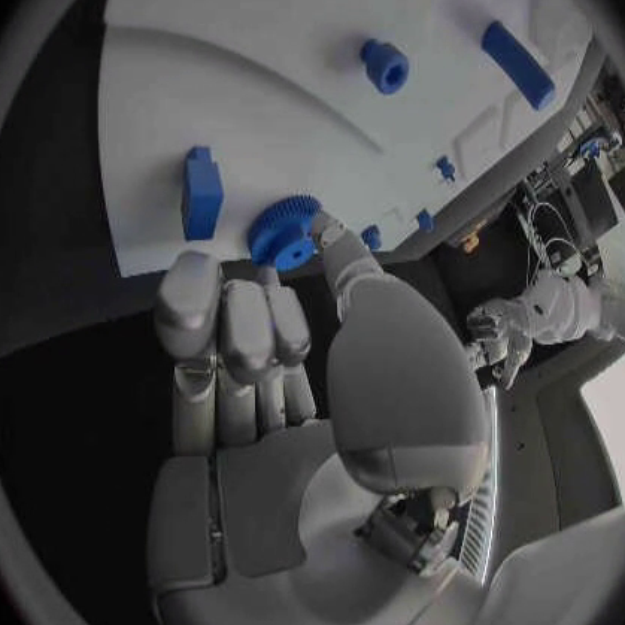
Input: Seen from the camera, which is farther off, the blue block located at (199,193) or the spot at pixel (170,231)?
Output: spot at pixel (170,231)
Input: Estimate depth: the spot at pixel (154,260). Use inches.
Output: 4.0
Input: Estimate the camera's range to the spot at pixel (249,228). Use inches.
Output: 5.0
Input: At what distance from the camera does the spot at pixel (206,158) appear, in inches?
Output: 2.5
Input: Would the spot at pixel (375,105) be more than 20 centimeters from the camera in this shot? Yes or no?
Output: No.
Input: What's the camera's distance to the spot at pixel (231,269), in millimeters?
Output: 164
